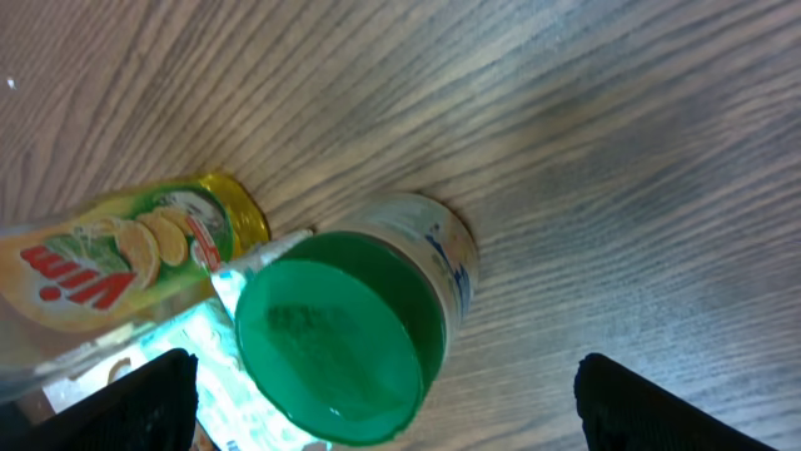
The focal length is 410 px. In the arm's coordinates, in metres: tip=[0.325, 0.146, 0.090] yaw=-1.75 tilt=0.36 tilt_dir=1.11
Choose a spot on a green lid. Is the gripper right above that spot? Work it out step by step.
Green lid: at (338, 332)
Where the gripper would land: (424, 321)
Gap right in the picture: about -0.024 m
Gap up in the picture: about -0.004 m
Picture right, in the arm's axes = (cos(yaw), sin(yaw)) = (cos(-1.75), sin(-1.75)) = (-0.178, -0.984)
Picture up, in the arm's axes = (-sin(yaw), cos(yaw)) = (0.984, -0.178)
Move = gap right * picture right + gap up * picture up = -0.024 * (-0.178, -0.984) + (-0.004) * (0.984, -0.178) = (0.000, 0.024) m
Target = tip + move = (0.325, 0.146) + (0.000, 0.024) = (0.325, 0.170) m
Length of the move = sqrt(0.000^2 + 0.024^2) = 0.024 m
Lined up (within 0.02 m)? 0.024 >= 0.02, so no
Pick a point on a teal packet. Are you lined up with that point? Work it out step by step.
Teal packet: at (223, 371)
Where the gripper would land: (424, 321)
Gap right in the picture: about -0.135 m
Gap up in the picture: about -0.096 m
Picture right, in the arm's axes = (cos(yaw), sin(yaw)) = (cos(-1.75), sin(-1.75)) = (-0.178, -0.984)
Picture up, in the arm's axes = (-sin(yaw), cos(yaw)) = (0.984, -0.178)
Move = gap right * picture right + gap up * picture up = -0.135 * (-0.178, -0.984) + (-0.096) * (0.984, -0.178) = (-0.070, 0.150) m
Target = tip + move = (0.325, 0.146) + (-0.070, 0.150) = (0.255, 0.296) m
Length of the move = sqrt((-0.070)^2 + 0.150^2) = 0.166 m
Lined up (within 0.02 m)? 0.166 >= 0.02, so no
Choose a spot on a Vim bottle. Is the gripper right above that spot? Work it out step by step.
Vim bottle: at (112, 256)
Where the gripper would land: (424, 321)
Gap right in the picture: about -0.121 m
Gap up in the picture: about 0.002 m
Picture right, in the arm's axes = (cos(yaw), sin(yaw)) = (cos(-1.75), sin(-1.75)) = (-0.178, -0.984)
Picture up, in the arm's axes = (-sin(yaw), cos(yaw)) = (0.984, -0.178)
Move = gap right * picture right + gap up * picture up = -0.121 * (-0.178, -0.984) + 0.002 * (0.984, -0.178) = (0.024, 0.119) m
Target = tip + move = (0.325, 0.146) + (0.024, 0.119) = (0.349, 0.265) m
Length of the move = sqrt(0.024^2 + 0.119^2) = 0.121 m
Lined up (within 0.02 m)? 0.121 >= 0.02, so no
